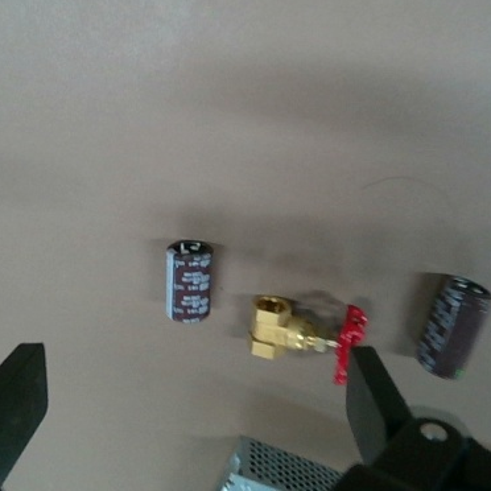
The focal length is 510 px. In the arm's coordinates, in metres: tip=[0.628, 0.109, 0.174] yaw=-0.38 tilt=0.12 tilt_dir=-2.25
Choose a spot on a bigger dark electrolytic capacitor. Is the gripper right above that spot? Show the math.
Bigger dark electrolytic capacitor: pixel (453, 325)
Where the gripper would land: (222, 219)
Error right in the image ~ 0.148 m
Error up in the image ~ -0.066 m
Image right, in the arm's axes = (cos(yaw), sin(yaw)) = (cos(-0.38), sin(-0.38)) = (0.929, -0.371)
Image up, in the arm's axes = (-sin(yaw), cos(yaw)) = (0.371, 0.929)
Move = error right * image right + error up * image up = 0.148 * (0.929, -0.371) + (-0.066) * (0.371, 0.929) = (0.113, -0.116) m
New position = tip + move = (0.628, 0.109) + (0.113, -0.116) = (0.741, -0.007) m
Distance to move = sqrt(0.113**2 + (-0.116)**2) = 0.162 m
Lined up (within 0.02 m)? 0.162 >= 0.02, so no
